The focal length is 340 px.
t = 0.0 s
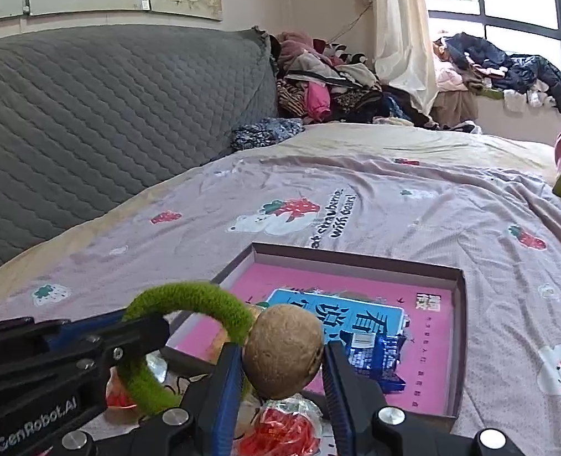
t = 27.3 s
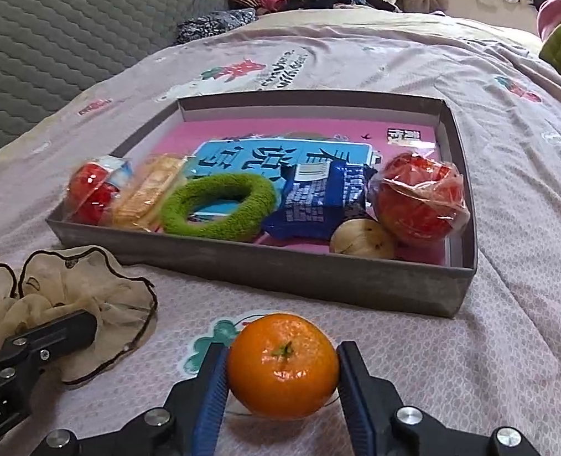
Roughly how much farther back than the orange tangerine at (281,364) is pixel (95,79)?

728 millimeters farther.

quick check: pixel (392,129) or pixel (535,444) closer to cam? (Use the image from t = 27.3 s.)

Pixel (535,444) is closer.

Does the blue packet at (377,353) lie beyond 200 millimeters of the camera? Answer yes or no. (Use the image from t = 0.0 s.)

yes

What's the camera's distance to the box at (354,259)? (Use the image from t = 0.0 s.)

I'd estimate 441 millimeters.

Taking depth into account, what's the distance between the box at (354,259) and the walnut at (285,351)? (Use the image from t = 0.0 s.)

Roughly 354 millimeters in a straight line.

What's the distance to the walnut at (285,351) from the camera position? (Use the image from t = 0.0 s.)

101 millimeters or so.

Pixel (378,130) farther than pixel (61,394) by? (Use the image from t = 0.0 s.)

Around 1383 millimeters deeper.

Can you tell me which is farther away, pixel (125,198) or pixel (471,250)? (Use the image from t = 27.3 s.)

That would be pixel (125,198).

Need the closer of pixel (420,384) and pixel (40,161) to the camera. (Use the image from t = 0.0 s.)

Pixel (420,384) is in front.

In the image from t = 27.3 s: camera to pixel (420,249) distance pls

166 millimeters from the camera.

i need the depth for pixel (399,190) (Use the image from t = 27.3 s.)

Roughly 146 millimeters.

